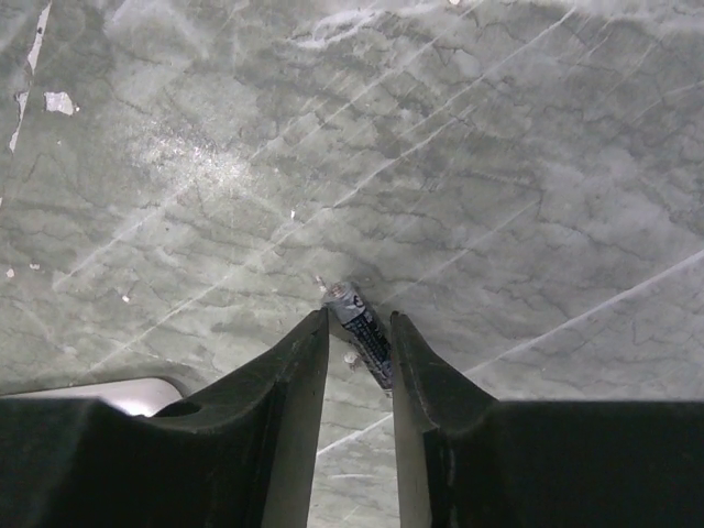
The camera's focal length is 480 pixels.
What depth would a depth sensor at the camera report for the spot at pixel column 254, row 94 (cm)? Answer in JSON.
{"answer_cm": 12.4}

Is the spot at pixel column 287, row 354 set back farther from the camera than the spot at pixel column 548, row 149? Answer in JSON.
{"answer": false}

How far away from the viewer does the spot at pixel column 671, row 234 sit (cm)? Answer in JSON.
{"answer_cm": 13.2}

Determine whether the spot at pixel column 8, row 194 is positioned at a distance of less than 7cm from the camera. Answer in JSON.
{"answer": false}

